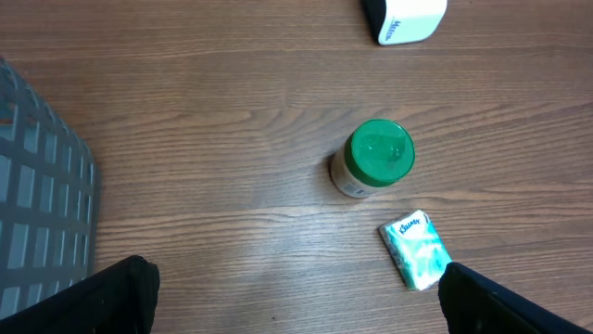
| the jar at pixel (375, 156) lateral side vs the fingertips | right |
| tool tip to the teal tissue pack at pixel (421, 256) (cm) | 27.1 |
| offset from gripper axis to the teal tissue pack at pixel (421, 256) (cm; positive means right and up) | [13.3, -15.6] |
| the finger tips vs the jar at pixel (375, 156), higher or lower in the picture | lower |
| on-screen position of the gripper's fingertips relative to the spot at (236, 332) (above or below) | above |
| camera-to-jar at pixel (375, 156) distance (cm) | 28.7 |
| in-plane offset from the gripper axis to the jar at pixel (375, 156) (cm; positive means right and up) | [7.5, -4.4] |
